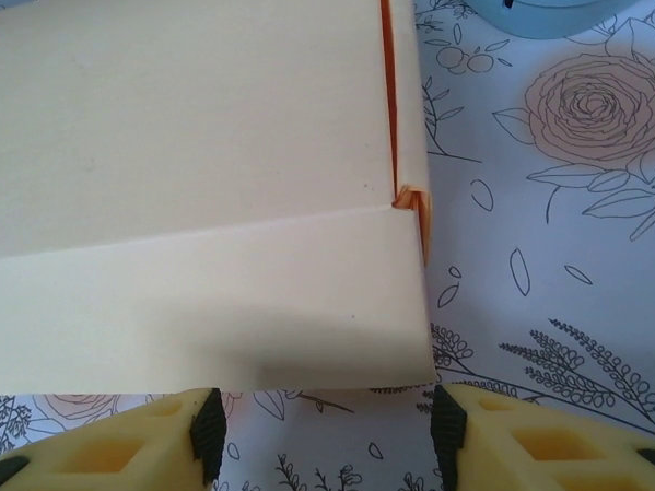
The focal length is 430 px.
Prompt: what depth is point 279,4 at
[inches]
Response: Approximately 4.5 in

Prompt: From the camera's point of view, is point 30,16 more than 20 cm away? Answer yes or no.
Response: No

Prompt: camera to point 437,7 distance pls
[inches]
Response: Approximately 6.1 in

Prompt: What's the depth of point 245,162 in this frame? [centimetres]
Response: Approximately 9.3 cm

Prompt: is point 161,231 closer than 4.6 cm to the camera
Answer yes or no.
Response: No

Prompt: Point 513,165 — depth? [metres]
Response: Approximately 0.125 m

